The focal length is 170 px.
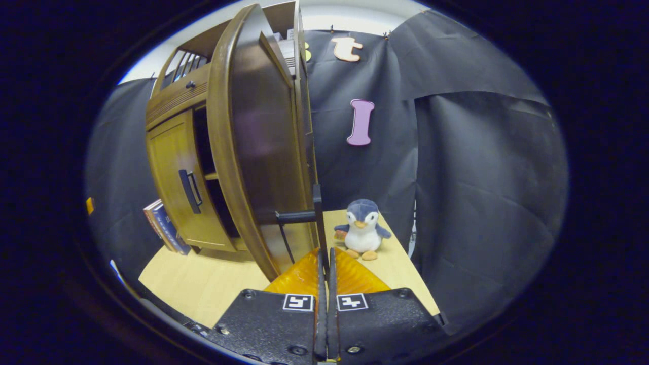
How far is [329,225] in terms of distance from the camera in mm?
473

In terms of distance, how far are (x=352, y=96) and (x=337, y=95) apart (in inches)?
2.23

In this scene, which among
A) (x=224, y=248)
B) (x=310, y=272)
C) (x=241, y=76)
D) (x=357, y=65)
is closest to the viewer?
(x=241, y=76)

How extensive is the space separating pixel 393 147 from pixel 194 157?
0.69 meters

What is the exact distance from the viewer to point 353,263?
108mm

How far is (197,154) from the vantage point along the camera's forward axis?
209 millimetres

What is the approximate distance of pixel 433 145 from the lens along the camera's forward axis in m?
0.54

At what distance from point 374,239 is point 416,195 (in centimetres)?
55.6

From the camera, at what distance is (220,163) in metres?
0.07

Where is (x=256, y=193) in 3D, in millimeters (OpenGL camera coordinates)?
(-46, -6, -101)

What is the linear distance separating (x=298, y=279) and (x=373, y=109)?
0.68 m

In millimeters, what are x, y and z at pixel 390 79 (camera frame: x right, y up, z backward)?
(274, 514, -500)

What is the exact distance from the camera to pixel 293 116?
19.3 centimetres

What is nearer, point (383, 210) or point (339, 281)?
point (339, 281)

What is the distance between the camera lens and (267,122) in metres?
0.12

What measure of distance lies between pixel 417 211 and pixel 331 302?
83.7 cm

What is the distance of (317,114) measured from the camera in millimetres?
581

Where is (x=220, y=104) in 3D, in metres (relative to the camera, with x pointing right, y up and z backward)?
(-0.056, 0.050, -0.062)

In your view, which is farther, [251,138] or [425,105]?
[425,105]

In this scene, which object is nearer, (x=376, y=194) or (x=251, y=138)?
(x=251, y=138)

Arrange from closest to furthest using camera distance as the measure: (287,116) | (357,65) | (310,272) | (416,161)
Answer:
(310,272) → (287,116) → (357,65) → (416,161)

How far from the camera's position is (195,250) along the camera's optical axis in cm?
32.6

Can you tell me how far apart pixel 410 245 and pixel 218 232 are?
38.72 inches
